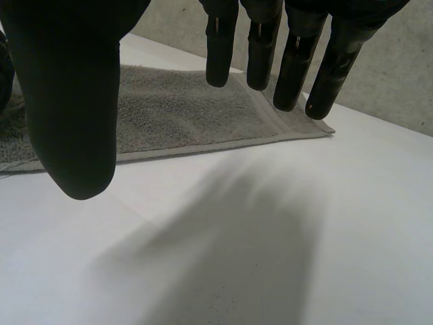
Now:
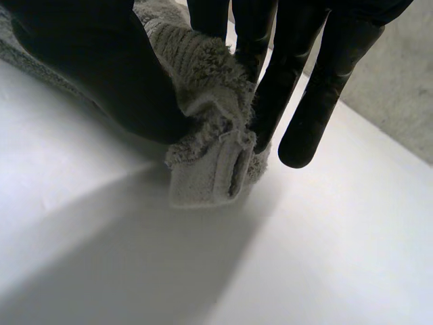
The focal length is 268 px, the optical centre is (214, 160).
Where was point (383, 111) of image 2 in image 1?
[419, 113]
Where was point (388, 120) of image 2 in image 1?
[428, 122]
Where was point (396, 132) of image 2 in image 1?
out of view
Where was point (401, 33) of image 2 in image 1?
[413, 28]
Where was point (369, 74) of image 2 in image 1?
[390, 78]
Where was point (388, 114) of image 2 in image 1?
[426, 114]
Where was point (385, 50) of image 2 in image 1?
[401, 50]
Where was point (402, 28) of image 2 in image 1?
[413, 23]
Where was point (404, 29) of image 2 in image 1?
[416, 23]
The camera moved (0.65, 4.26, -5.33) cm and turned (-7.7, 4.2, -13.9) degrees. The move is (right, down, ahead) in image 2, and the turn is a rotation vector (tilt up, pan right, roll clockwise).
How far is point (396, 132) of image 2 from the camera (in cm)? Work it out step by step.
Match in image 1: out of view, so can't triangulate
Depth by eye ≈ 59.6 cm
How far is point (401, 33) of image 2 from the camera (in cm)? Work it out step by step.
Match in image 1: (413, 28)
Lens distortion: small
Corrected for the turn = (413, 28) rotated by (7.7, -4.2, 13.9) degrees = (425, 41)
Parallax in x = 425 − 401 = 24 px
Pixels from centre = 425 − 214 = 211 px
Depth = (focal length × move right − pixels from centre × move ahead) / parallax = (268 × 0.65 − 211 × (-5.33)) / 24 = (174.2 − (-1124.63)) / 24 = 1298.83 / 24 = 54.1 cm
